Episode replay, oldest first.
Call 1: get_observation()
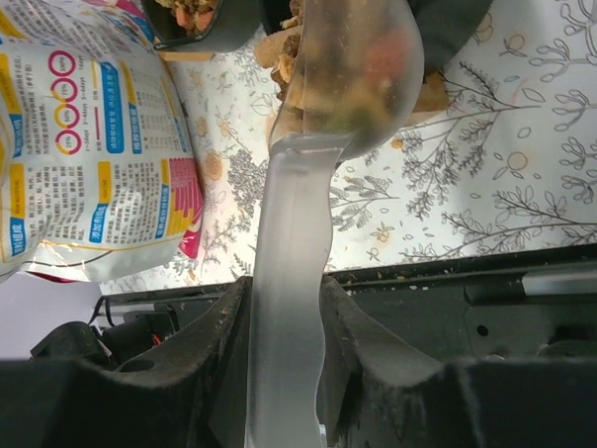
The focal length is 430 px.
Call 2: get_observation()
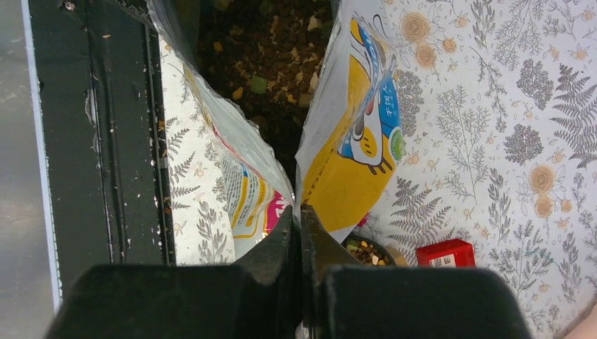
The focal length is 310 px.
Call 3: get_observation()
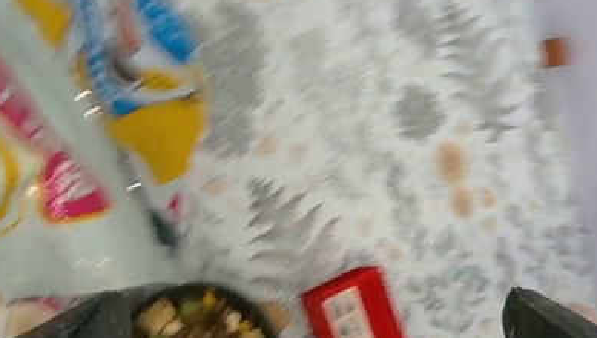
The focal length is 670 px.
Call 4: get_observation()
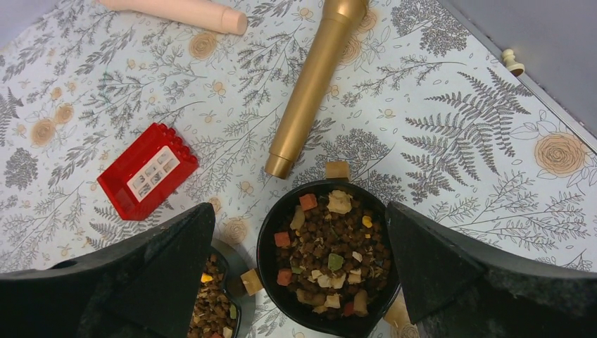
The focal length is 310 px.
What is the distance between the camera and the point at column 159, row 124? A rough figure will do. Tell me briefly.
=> It's about 0.35 m away.
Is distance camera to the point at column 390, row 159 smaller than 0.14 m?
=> nope
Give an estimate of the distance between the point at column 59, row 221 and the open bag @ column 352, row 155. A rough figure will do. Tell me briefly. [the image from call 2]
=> ~0.37 m
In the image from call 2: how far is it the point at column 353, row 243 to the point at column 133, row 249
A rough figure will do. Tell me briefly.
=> It comes to 0.27 m.
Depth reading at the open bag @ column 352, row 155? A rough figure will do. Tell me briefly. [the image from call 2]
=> 0.19 m, roughly.
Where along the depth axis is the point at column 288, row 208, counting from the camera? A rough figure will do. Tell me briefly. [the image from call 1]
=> Roughly 0.13 m from the viewpoint.
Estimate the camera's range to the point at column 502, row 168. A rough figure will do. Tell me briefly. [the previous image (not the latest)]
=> About 0.69 m from the camera.
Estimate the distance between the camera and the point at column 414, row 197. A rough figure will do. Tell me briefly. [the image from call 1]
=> It's 0.26 m away.
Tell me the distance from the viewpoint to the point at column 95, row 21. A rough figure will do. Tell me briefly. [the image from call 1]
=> Approximately 0.35 m.
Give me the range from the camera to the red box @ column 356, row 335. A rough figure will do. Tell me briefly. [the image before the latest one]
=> 0.55 m, roughly.
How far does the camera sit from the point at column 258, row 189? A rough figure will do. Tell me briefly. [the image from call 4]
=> It's 0.34 m away.
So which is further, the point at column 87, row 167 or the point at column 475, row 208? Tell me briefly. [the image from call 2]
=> The point at column 475, row 208 is further.
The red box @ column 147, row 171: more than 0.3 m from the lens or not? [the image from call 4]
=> yep
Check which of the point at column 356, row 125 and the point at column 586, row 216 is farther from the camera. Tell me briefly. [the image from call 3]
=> The point at column 586, row 216 is further.
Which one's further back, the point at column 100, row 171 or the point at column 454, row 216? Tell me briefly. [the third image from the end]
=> The point at column 454, row 216, by depth.
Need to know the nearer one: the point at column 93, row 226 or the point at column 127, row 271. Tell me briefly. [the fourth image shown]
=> I'd say the point at column 127, row 271.
